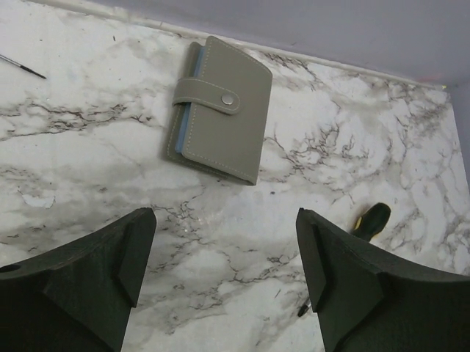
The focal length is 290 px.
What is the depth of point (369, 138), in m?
0.355
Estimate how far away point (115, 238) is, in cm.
10.2
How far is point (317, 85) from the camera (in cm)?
31.9
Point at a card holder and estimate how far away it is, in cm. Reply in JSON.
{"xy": [222, 91], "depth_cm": 21.8}
